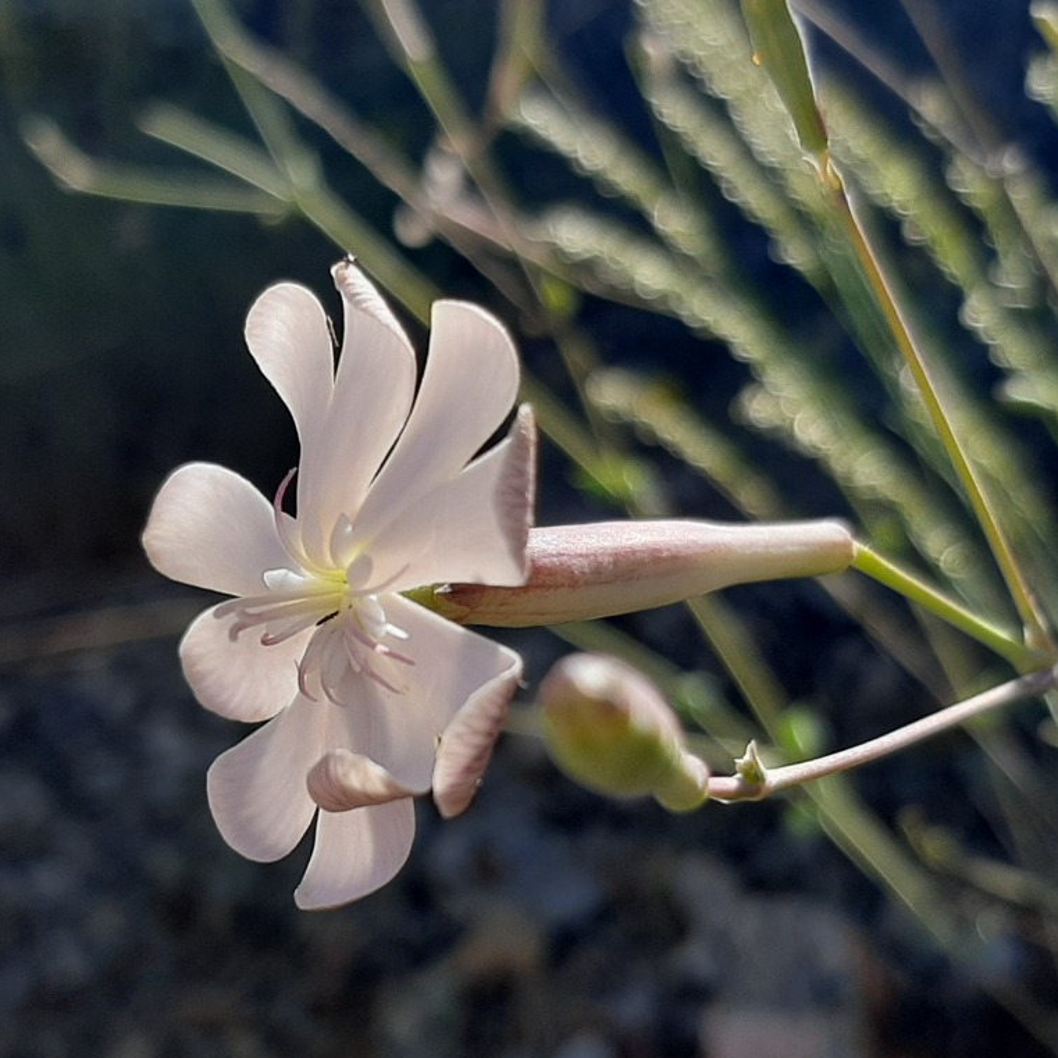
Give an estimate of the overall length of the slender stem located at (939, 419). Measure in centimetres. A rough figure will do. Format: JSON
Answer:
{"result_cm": 2}
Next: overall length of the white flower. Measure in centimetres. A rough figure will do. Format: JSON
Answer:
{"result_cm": 3}
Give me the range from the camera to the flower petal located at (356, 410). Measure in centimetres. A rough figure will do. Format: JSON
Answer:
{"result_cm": 9}
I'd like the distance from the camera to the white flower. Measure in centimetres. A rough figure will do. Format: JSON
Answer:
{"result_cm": 8}
